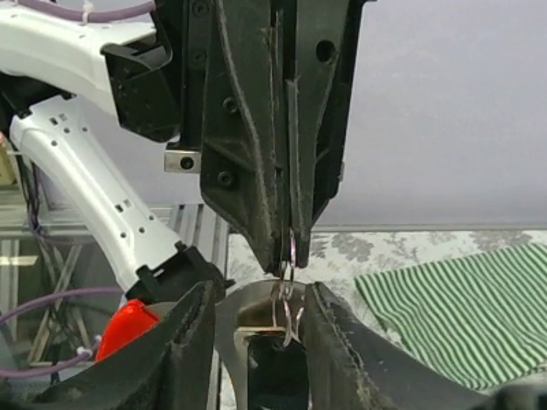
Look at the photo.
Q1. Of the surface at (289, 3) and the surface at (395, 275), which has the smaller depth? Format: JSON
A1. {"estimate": "surface at (289, 3)"}

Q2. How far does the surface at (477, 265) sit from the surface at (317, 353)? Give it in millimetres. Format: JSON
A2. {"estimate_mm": 666}

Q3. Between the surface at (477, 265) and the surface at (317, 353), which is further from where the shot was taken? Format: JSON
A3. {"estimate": "surface at (477, 265)"}

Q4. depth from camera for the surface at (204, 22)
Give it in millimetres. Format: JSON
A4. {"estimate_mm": 210}

